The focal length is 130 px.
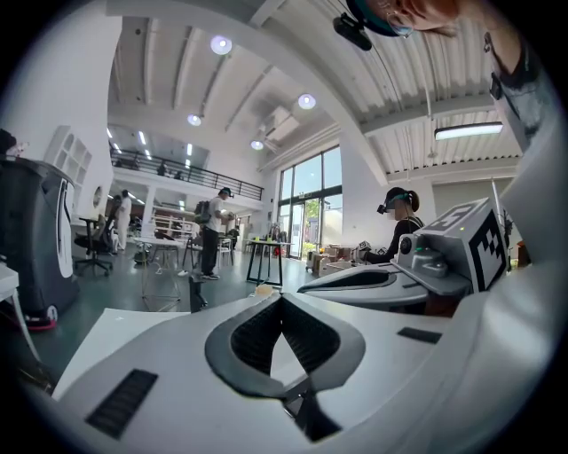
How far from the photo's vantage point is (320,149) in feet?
16.405

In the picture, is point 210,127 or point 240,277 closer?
point 240,277

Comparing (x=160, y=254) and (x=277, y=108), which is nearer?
(x=160, y=254)

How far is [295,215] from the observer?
19.086 ft

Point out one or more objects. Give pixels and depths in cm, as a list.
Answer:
- cup (262, 290): 55.5 cm

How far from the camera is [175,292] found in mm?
1318

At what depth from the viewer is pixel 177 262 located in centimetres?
254.8

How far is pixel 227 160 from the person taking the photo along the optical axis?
6355 millimetres

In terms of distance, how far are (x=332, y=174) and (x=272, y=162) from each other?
3.300m

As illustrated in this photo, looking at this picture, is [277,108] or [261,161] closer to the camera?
[277,108]

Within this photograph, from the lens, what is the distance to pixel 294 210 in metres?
5.970

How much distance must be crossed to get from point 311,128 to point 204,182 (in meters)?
5.324

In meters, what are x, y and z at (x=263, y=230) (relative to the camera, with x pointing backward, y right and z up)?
(-6.844, -0.955, -0.306)

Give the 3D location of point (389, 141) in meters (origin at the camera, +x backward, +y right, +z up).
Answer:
(-1.834, 1.963, 1.517)

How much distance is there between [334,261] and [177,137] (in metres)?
7.956

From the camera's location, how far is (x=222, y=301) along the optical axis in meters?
1.397

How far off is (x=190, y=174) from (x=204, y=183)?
826 millimetres

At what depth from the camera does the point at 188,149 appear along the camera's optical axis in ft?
18.213
